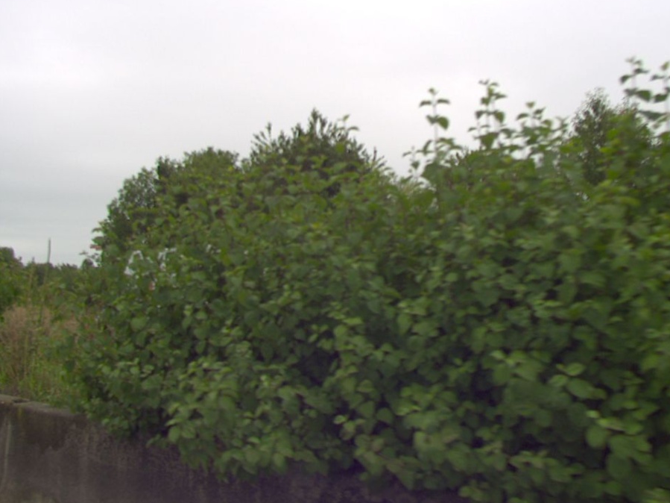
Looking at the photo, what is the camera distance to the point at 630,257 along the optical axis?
213 cm

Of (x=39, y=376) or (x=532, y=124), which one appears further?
(x=39, y=376)

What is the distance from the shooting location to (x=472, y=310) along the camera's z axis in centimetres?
237

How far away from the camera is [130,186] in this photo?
5306 cm

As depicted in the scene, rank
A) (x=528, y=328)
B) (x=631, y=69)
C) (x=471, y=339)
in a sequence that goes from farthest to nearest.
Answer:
(x=471, y=339)
(x=631, y=69)
(x=528, y=328)

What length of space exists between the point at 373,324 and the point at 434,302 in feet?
0.91

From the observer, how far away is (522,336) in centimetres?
243

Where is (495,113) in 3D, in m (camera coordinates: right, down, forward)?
(0.62, -0.52, 2.92)

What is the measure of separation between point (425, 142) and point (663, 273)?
1.27 m

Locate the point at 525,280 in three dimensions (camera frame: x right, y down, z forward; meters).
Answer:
(0.61, 0.09, 2.39)

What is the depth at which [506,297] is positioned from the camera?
243cm

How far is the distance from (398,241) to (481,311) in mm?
853

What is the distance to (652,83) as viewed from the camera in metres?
2.52

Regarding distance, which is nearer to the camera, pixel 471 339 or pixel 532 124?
pixel 471 339

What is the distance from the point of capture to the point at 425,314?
258 cm

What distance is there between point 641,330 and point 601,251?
262mm

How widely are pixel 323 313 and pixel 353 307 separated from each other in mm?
191

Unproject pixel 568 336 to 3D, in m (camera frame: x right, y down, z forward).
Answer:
(0.67, 0.24, 2.14)

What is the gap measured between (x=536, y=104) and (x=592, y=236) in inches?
23.9

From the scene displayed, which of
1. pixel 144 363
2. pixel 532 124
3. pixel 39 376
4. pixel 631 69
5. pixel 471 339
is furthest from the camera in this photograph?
pixel 144 363

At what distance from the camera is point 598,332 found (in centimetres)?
217

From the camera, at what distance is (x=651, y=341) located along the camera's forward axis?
84.0 inches

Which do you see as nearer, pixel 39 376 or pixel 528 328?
pixel 528 328
